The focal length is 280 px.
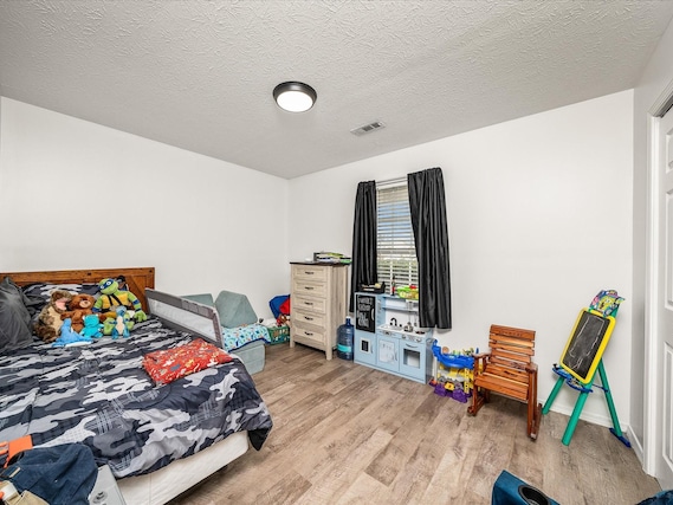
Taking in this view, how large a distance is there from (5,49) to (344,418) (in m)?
3.40

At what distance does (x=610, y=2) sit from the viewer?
4.82 feet

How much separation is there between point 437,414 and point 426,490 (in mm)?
814

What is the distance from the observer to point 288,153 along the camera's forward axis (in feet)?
11.3

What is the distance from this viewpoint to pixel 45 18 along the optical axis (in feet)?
4.66

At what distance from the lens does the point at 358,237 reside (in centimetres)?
361

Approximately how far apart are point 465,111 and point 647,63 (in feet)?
3.47

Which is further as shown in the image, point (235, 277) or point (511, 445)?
point (235, 277)

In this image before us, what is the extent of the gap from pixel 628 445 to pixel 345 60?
10.6 feet

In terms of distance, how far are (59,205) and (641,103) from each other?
4.70 metres

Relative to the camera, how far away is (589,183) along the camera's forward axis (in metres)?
2.37

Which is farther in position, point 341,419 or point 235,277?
point 235,277

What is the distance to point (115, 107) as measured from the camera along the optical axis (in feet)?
7.60

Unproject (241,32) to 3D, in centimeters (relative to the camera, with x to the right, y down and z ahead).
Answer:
(-54, -124, 155)

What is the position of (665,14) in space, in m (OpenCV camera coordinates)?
(1.70, -1.23, 1.55)

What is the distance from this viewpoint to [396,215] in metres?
3.47

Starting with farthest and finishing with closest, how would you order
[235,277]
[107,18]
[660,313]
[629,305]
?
1. [235,277]
2. [629,305]
3. [660,313]
4. [107,18]

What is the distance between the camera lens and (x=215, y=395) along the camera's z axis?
1496 millimetres

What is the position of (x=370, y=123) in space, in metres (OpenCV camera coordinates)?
(0.32, -1.23, 2.71)

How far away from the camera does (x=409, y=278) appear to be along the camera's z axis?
3402 millimetres

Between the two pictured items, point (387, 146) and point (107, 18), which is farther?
point (387, 146)

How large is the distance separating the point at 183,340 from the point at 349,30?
237 centimetres

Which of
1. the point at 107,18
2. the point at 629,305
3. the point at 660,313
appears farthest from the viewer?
the point at 629,305
